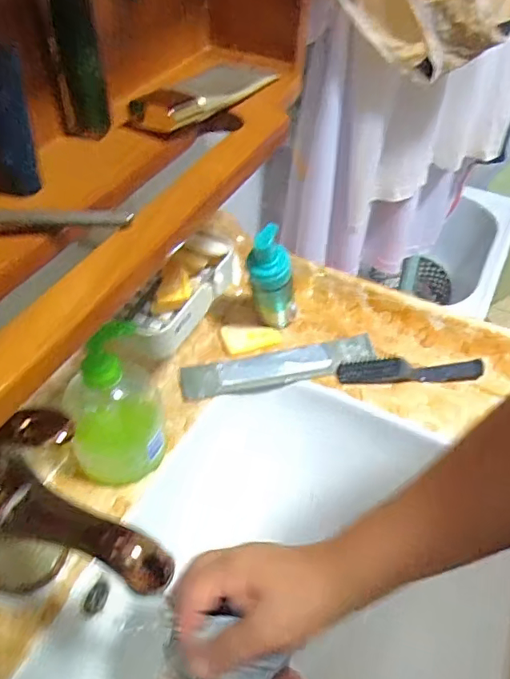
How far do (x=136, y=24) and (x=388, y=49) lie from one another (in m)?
0.285

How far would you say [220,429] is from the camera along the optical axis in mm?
577

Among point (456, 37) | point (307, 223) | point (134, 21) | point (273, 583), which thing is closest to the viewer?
point (273, 583)

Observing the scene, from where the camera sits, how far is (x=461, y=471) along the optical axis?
0.326m

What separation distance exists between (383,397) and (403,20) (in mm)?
388

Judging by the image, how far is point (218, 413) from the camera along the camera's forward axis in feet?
1.893

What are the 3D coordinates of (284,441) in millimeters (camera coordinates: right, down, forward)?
(32, 111, 581)

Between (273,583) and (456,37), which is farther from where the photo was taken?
(456,37)

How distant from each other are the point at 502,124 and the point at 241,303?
1.776ft

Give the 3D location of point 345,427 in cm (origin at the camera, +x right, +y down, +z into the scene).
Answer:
(9.7, 9.5, 57.3)

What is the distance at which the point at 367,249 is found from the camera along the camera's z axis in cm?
94.5

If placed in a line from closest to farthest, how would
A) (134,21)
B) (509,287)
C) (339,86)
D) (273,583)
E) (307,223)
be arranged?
(273,583) < (134,21) < (339,86) < (307,223) < (509,287)

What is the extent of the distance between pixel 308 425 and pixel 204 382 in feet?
0.403

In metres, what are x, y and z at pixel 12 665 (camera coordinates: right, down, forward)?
(-0.181, 0.244, 0.397)

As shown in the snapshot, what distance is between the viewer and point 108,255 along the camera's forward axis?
0.277 meters

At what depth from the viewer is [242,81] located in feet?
1.337

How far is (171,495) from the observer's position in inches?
22.10

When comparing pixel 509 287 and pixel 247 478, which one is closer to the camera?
pixel 247 478

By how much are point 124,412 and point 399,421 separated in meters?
0.276

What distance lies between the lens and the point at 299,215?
83.1cm

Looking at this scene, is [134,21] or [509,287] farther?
[509,287]

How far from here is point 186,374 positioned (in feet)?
1.873

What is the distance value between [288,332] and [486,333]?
0.215 m
